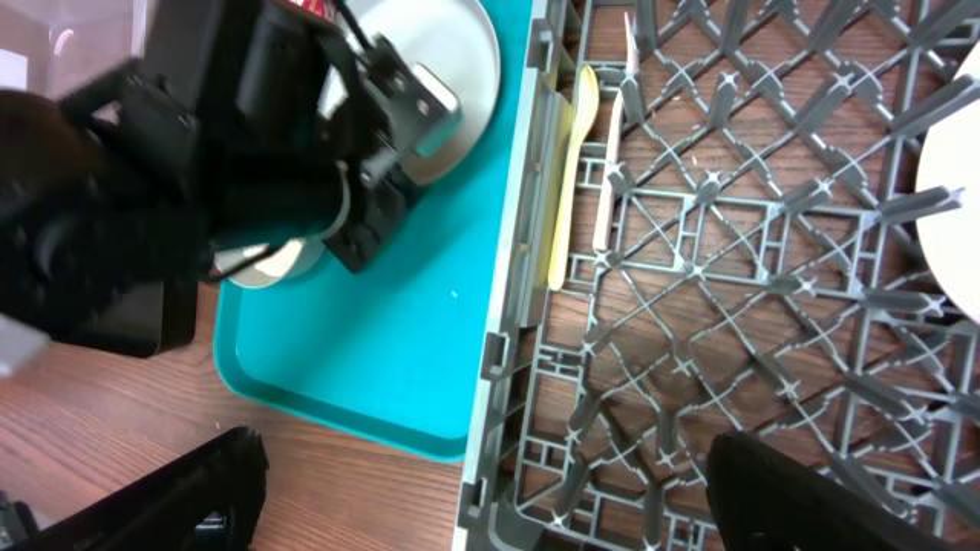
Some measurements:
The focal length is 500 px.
**Question:** Please estimate the fingertips' distance from the white plate at pixel (x=440, y=32).
**Answer:** about 404 mm

